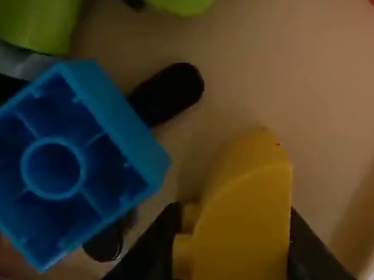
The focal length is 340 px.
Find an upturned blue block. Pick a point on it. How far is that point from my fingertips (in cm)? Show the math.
Where the fingertips would meet: at (227, 218), depth ~ 9.5 cm
Upturned blue block: at (55, 166), depth ~ 7.4 cm
Forward = object depth - fingertip depth = 7.4 - 9.5 = -2.1 cm
Right of the fingertips ~ -3.8 cm
Down from the fingertips ~ -1.9 cm
Distance = sqrt(forward**2 + right**2 + down**2) = sqrt((-2.1)**2 + (-3.8)**2 + (-1.9)**2) = 4.7 cm
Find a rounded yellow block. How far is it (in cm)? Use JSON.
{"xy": [245, 232], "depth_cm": 6.8}
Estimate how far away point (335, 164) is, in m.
0.097
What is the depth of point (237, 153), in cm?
8.2
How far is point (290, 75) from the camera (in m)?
0.095
